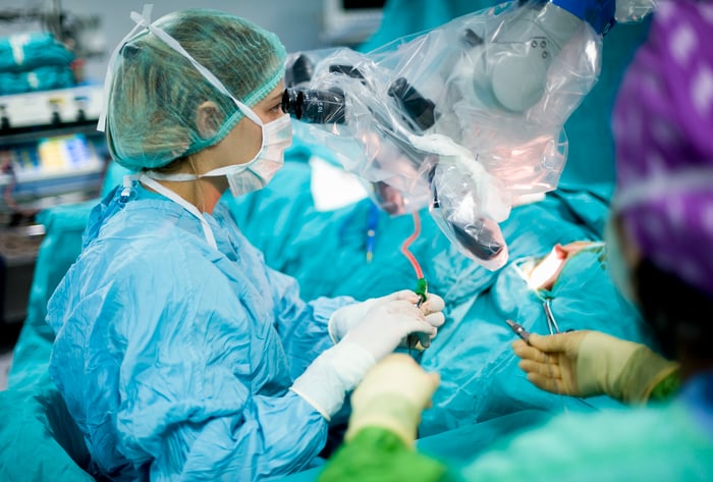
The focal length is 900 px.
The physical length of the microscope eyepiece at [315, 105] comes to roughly 84 mm.
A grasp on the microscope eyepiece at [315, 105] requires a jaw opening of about 45 mm.
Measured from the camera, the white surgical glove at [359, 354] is 1040 mm away.
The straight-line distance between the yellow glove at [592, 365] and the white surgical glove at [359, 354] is 268 mm.
